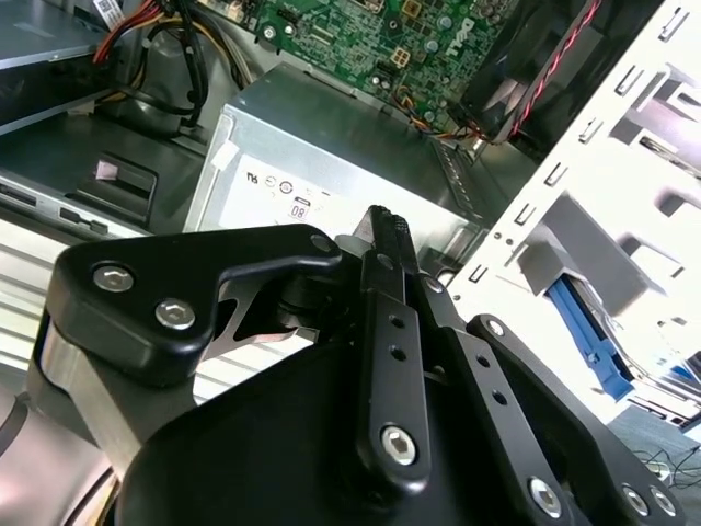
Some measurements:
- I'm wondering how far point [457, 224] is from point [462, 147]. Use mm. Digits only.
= 142
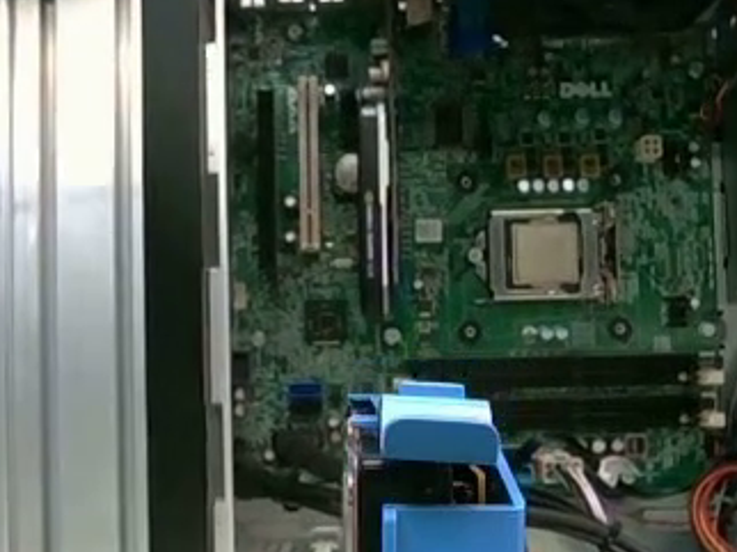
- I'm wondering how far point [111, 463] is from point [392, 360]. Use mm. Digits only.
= 153
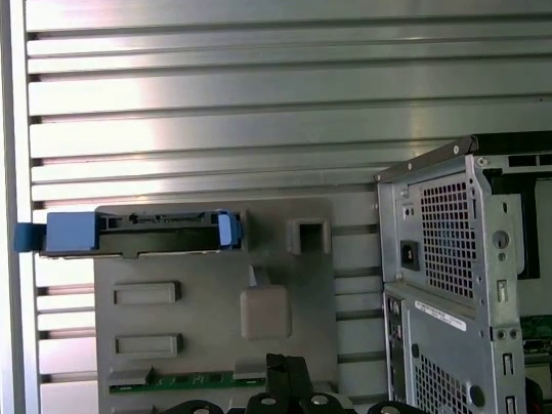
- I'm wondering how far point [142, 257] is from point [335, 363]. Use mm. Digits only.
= 200
